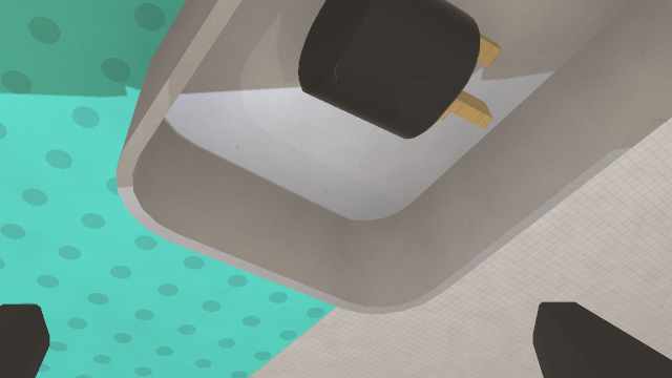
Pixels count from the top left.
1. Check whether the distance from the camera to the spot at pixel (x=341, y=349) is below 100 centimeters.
no
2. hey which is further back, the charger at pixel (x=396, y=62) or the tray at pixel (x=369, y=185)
tray
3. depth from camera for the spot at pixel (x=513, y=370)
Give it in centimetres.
179.3
